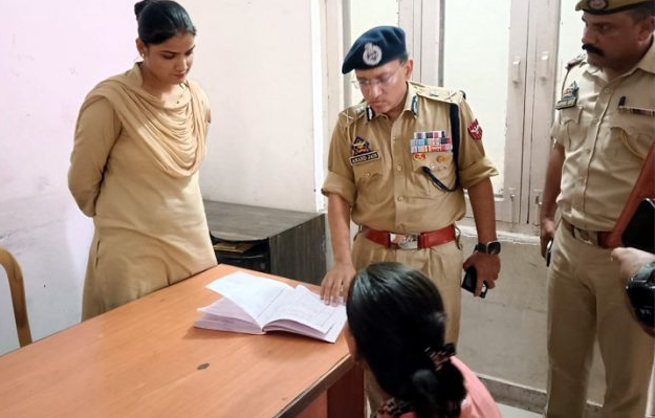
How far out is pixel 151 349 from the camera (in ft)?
4.11

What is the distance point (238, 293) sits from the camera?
142cm

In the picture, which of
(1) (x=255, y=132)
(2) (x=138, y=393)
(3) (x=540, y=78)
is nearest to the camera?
(2) (x=138, y=393)

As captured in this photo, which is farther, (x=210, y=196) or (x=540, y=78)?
(x=210, y=196)

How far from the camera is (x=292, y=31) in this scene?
268 centimetres

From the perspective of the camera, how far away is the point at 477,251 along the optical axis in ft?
5.43

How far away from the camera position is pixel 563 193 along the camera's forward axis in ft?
5.60

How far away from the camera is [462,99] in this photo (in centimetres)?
163

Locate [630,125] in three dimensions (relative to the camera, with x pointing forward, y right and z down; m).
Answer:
(1.49, 0.86, -0.24)

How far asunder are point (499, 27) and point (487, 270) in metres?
1.16

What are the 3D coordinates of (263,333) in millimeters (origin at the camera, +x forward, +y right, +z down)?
(1316, -161, 314)

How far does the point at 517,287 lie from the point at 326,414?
126 centimetres

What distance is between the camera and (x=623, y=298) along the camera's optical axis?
61.1 inches

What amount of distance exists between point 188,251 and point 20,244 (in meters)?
0.97

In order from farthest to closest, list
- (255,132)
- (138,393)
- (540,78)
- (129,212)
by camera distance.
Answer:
(255,132) → (540,78) → (129,212) → (138,393)

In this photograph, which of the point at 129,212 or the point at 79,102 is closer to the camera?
the point at 129,212

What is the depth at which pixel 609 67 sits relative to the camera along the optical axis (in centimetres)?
154

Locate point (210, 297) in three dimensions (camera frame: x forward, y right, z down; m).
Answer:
(1.58, -0.36, 0.27)

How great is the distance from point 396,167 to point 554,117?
937mm

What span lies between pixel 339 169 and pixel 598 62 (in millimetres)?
844

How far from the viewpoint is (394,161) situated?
164 centimetres

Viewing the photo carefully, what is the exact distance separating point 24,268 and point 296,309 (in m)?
1.48

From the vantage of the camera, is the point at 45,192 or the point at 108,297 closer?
the point at 108,297
